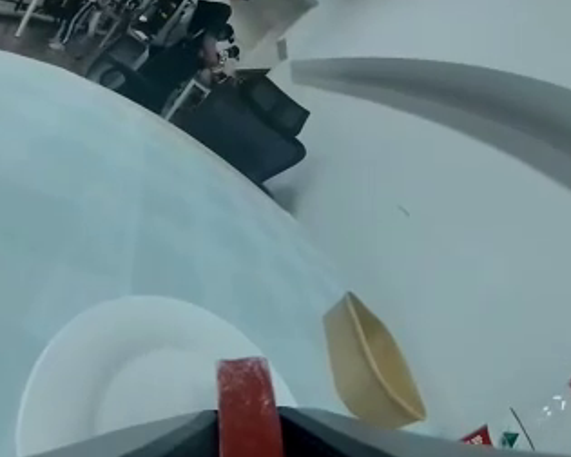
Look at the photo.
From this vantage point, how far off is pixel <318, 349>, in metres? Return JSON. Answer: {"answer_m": 0.27}
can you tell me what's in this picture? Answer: a wide-angle view over a pale table with a white plate, a tan open container and a red block-like thing by the gripper, with dark furniture and clutter in the background.
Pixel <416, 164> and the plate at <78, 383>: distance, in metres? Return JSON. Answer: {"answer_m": 1.13}
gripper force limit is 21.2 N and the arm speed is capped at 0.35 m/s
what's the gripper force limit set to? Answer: 21.2 N
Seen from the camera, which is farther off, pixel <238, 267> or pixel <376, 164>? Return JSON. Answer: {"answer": "pixel <376, 164>"}
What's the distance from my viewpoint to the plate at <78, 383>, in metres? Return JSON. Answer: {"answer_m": 0.07}
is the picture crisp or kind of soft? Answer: kind of soft and blurry
